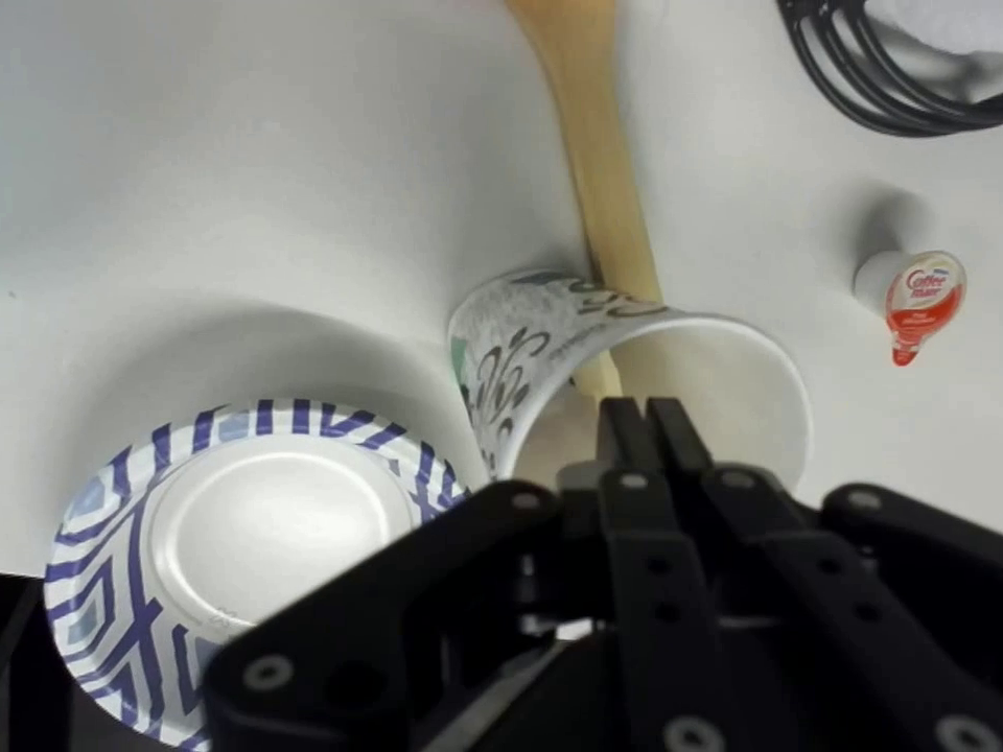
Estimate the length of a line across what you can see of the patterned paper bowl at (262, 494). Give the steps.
Real size ≈ 13.3 cm
Opposite edges: (78, 681), (356, 410)
Size in the image = √((356 − 78)² + (681 − 410)²) = 388 px
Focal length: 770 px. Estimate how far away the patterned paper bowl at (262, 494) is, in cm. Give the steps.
Distance from the camera = focal length × real size ÷ size in the image = 770 × 13.3 ÷ 388 = 26.4 cm
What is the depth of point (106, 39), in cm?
23.3
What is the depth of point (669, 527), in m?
0.11
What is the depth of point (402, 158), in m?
0.27
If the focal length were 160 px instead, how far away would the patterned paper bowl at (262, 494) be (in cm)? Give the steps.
Distance from the camera = focal length × real size ÷ size in the image = 160 × 13.3 ÷ 388 = 5.5 cm
